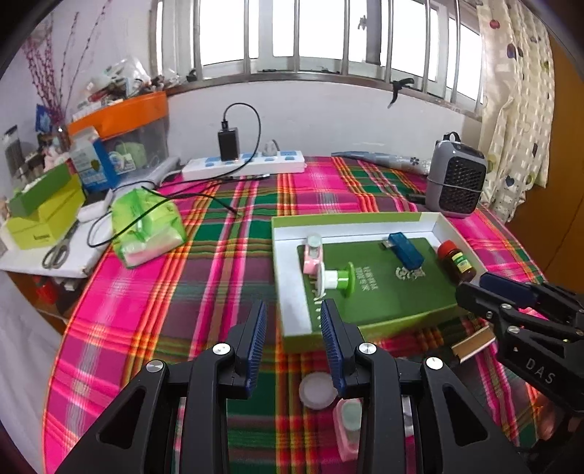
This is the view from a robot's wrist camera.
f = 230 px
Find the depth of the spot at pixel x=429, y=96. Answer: Seen from the camera, the spot at pixel x=429, y=96 lies at a depth of 19.7 inches.
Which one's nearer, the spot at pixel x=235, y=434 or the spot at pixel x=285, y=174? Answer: From the camera's viewpoint, the closer of the spot at pixel x=235, y=434 and the spot at pixel x=285, y=174 is the spot at pixel x=235, y=434.
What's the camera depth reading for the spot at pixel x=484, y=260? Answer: The camera is separated from the spot at pixel x=484, y=260 by 9.6 inches.
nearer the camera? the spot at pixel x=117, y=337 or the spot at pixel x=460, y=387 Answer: Looking at the spot at pixel x=117, y=337 and the spot at pixel x=460, y=387, what sits nearer the lens is the spot at pixel x=460, y=387.
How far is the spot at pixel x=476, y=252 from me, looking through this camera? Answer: From the lens, the spot at pixel x=476, y=252 is about 10.2 inches away.
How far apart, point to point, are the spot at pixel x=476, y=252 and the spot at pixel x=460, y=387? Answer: The distance from the spot at pixel x=476, y=252 to the spot at pixel x=460, y=387 is 12.3 inches.
